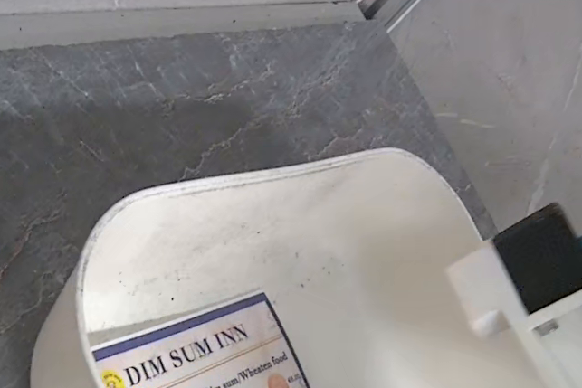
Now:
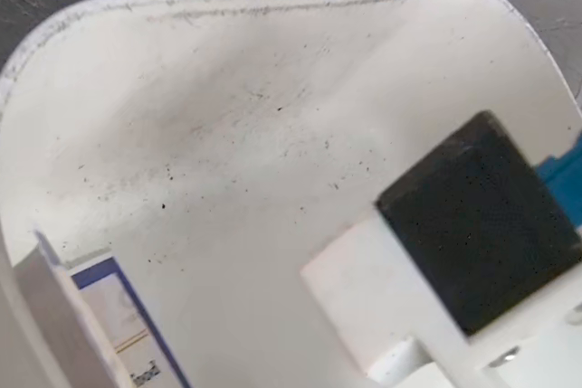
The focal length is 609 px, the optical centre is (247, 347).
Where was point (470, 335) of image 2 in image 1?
moved
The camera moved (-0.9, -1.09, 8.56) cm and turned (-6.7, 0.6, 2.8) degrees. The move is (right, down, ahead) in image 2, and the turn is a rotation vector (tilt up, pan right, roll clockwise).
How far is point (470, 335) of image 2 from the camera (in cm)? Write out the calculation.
Match in image 1: it moved, so can't triangulate
Depth ≈ 10.9 cm
